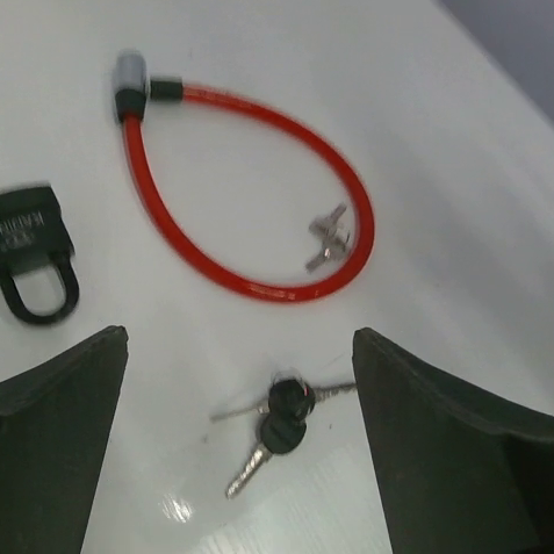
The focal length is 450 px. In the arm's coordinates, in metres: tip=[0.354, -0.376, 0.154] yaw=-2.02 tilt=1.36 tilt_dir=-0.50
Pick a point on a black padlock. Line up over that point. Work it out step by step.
Black padlock: at (21, 235)
Going straight down, the gripper lands at: (182, 418)
Gap right in the picture ≈ -0.109 m
Gap up in the picture ≈ 0.100 m
Picture right, in the arm's axes = (cos(yaw), sin(yaw)) = (cos(-2.02), sin(-2.02)) = (-0.434, -0.901)
Picture up, in the arm's axes = (-sin(yaw), cos(yaw)) = (0.901, -0.434)
Move = gap right × picture right + gap up × picture up = -0.109 × (-0.434, -0.901) + 0.100 × (0.901, -0.434) = (0.137, 0.055) m
Goal = tip + move = (0.354, -0.376) + (0.137, 0.055) = (0.491, -0.321) m
Distance to move = √(0.137² + 0.055²) = 0.148 m
Lined up before the move (within 0.02 m)? 0.148 ≥ 0.02, so no
